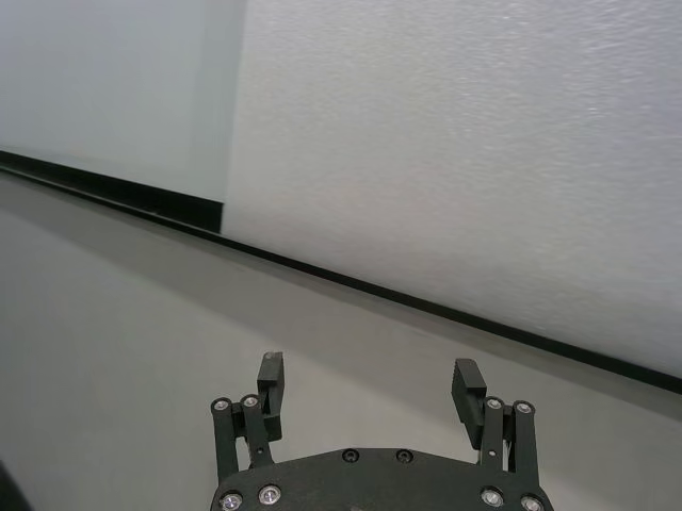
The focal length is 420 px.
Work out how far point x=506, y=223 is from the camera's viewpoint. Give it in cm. about 37.8 cm
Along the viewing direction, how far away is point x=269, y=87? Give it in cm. about 50.6 cm
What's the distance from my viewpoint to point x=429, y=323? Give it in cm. about 44.2 cm
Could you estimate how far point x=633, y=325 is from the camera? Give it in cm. about 33.3 cm
